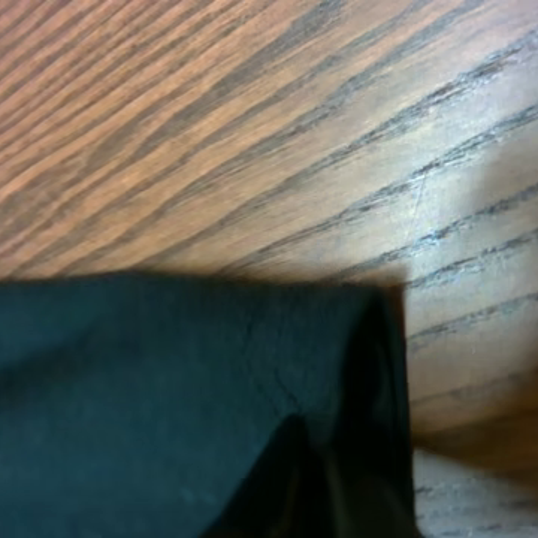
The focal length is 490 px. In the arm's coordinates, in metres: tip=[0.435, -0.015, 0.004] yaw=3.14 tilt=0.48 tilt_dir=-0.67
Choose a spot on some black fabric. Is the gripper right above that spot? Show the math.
Black fabric: at (66, 408)
Going straight down, the gripper lands at: (333, 419)
Gap right in the image ≈ -0.083 m
Gap up in the image ≈ -0.012 m (as if seen from straight overhead; perspective puts the point's pixel above the landing spot)
Image right, in the arm's axes = (cos(yaw), sin(yaw)) = (cos(3.14), sin(3.14)) = (-1.000, 0.002)
Image up, in the arm's axes = (-sin(yaw), cos(yaw)) = (-0.002, -1.000)
Move = gap right · image right + gap up · image up = -0.083 · (-1.000, 0.002) + (-0.012) · (-0.002, -1.000) = (0.083, 0.012) m
New position = tip + move = (0.435, -0.015) + (0.083, 0.012) = (0.518, -0.003) m
Distance to move = √(0.083² + 0.012²) = 0.084 m
Lined up (within 0.02 m)? 0.084 ≥ 0.02, so no
